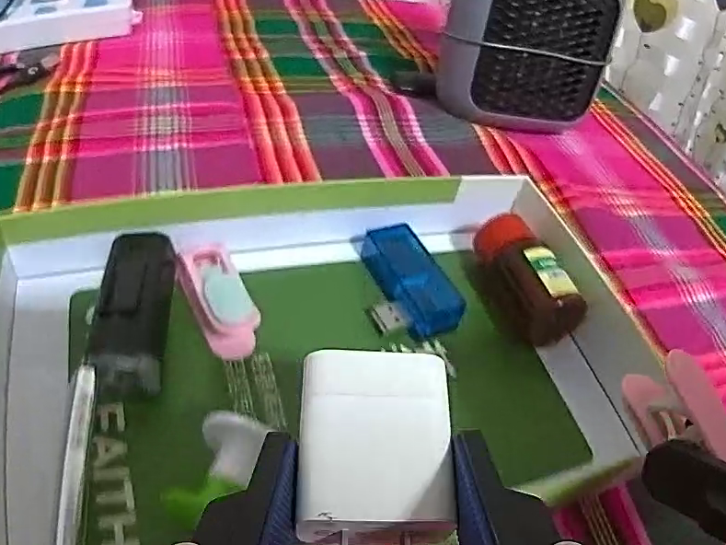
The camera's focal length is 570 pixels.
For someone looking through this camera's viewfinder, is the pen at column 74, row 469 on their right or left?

left

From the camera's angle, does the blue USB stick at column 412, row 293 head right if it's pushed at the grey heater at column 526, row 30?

yes

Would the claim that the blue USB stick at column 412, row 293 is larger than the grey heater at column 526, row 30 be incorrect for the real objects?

yes

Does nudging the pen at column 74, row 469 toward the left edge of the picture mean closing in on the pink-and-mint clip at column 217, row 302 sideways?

no

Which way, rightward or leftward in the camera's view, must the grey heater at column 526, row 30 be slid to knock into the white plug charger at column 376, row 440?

leftward

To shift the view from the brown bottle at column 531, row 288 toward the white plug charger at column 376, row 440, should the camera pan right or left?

left

